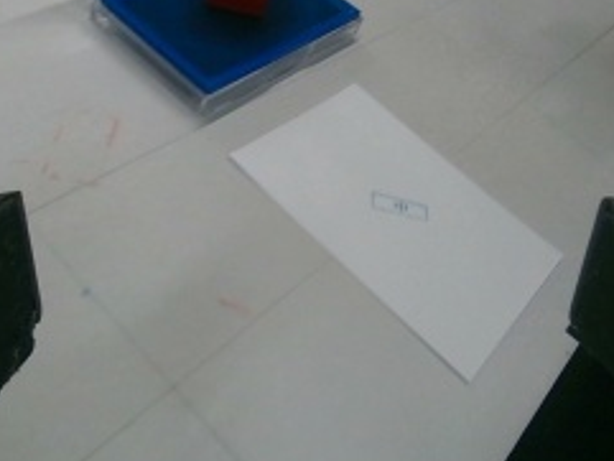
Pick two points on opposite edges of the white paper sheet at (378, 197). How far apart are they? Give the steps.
Real span ~ 14.6 cm
Opposite edges: (293, 121), (514, 317)
Span in pixels = sqrt((514 - 293)**2 + (317 - 121)**2) = 295 px
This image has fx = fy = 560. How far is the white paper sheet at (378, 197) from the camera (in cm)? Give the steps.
Distance from the camera = focal length * real span / span in pixels = 560 * 14.6 / 295 = 27.7 cm
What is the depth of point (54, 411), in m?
0.184
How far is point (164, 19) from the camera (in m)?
0.285
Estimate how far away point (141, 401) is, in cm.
19.3
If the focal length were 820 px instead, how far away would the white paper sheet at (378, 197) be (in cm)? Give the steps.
Distance from the camera = focal length * real span / span in pixels = 820 * 14.6 / 295 = 40.6 cm
